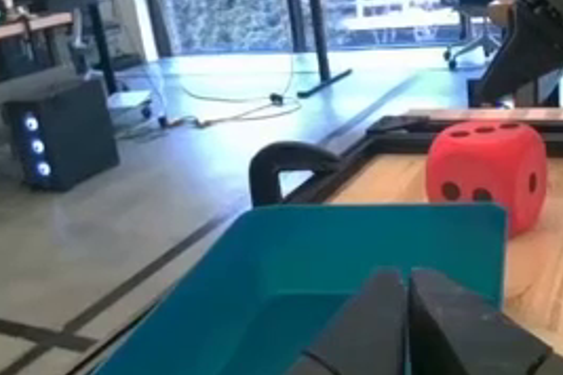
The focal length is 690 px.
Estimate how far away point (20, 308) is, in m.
2.374
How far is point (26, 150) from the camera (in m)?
3.501
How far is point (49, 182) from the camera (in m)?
3.528
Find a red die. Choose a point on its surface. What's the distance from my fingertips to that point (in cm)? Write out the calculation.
Where the fingertips would meet: pixel (411, 294), depth ~ 11.0 cm
Red die: pixel (486, 156), depth ~ 53.7 cm
Forward = object depth - fingertip depth = 53.7 - 11.0 = 42.7 cm
Right of the fingertips ~ 9.8 cm
Down from the fingertips ~ -3.3 cm
Straight-line distance = sqrt(forward**2 + right**2 + down**2) = sqrt(42.7**2 + 9.8**2 + (-3.3)**2) = 43.9 cm
